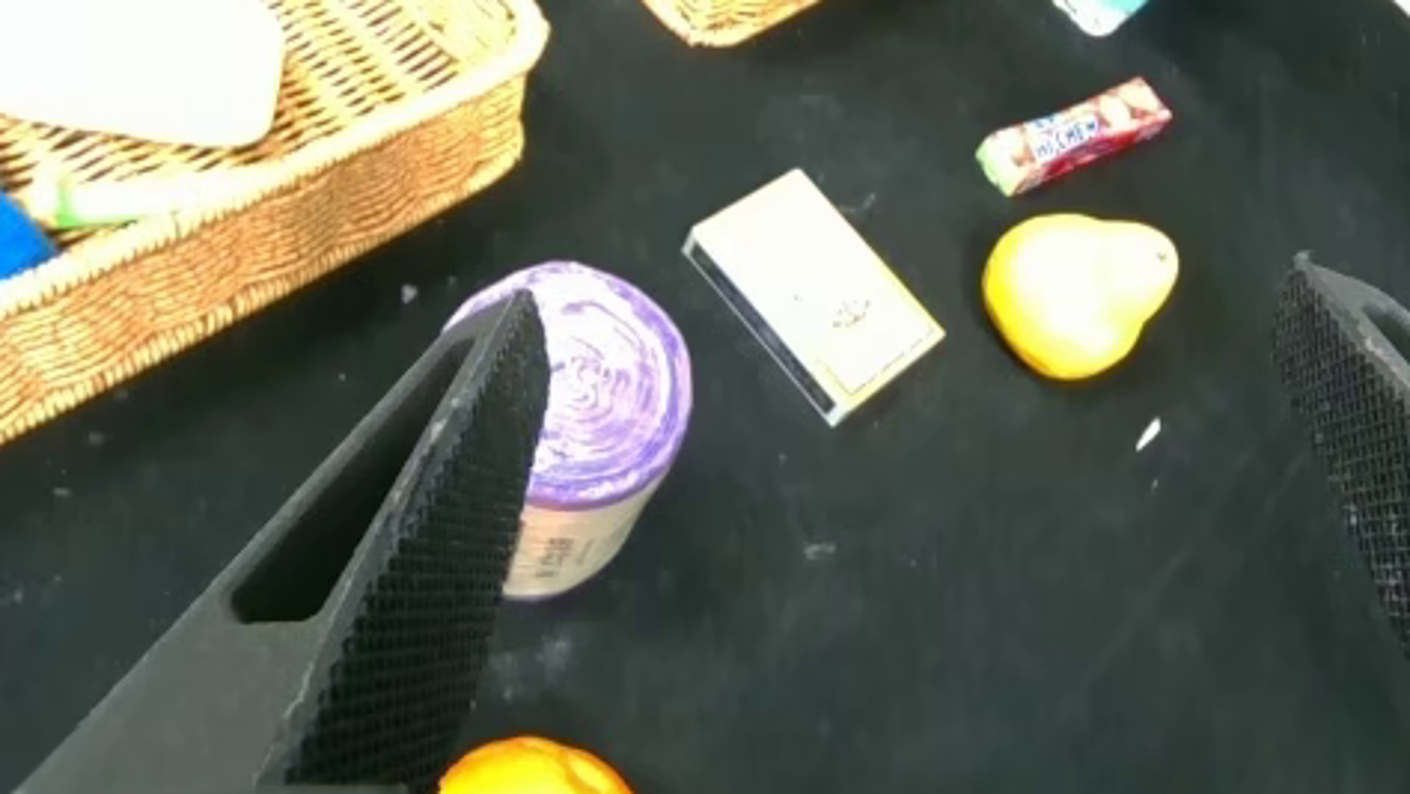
What's the camera depth reading for the lemon at (x=1075, y=295)? Report lengths in millimetres. Answer in JSON.
Answer: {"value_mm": 400}
What's the camera depth reading for the card box at (x=816, y=295)? Report lengths in millimetres. Answer in JSON.
Answer: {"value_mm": 386}
What's the camera depth reading for the roll at (x=584, y=420)? Report lengths in millimetres. Answer in JSON.
Answer: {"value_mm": 228}
how long the card box at (x=816, y=295) is? Report lengths in millimetres. Answer in JSON.
Answer: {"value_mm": 96}
Any idea how far the roll at (x=584, y=420) is from the card box at (x=816, y=295)? Report lengths in millimetres. Answer in JSON.
Answer: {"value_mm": 171}
